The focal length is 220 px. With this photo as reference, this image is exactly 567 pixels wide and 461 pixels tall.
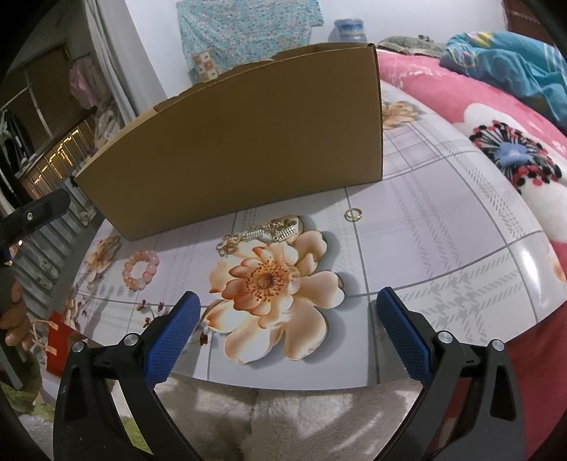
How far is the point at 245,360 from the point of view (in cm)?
10.9

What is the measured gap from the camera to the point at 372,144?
0.468 ft

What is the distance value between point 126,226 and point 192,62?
211.8cm

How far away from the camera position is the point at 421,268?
0.112 m

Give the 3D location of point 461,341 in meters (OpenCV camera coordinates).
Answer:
(0.088, 0.055, 0.076)

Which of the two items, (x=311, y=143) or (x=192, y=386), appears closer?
(x=192, y=386)

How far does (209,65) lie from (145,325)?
2103 mm

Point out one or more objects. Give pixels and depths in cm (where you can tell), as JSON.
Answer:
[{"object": "pink bracelet", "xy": [140, 268]}, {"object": "box", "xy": [241, 141], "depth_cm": 13.7}, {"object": "gold ring", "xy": [353, 213]}]

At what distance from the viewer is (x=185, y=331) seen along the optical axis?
8.9cm

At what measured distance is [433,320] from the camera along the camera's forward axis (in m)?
0.091

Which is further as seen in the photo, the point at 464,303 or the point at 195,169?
the point at 195,169

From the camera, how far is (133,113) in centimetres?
124.6

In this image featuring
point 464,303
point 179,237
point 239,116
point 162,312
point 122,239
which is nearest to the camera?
point 464,303

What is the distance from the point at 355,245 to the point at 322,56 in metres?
0.121

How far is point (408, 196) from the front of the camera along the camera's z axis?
0.480 ft

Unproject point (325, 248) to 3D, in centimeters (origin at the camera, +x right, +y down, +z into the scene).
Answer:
(2.3, 1.0, 14.4)

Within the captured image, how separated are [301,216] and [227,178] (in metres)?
0.065

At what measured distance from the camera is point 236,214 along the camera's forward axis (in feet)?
0.626
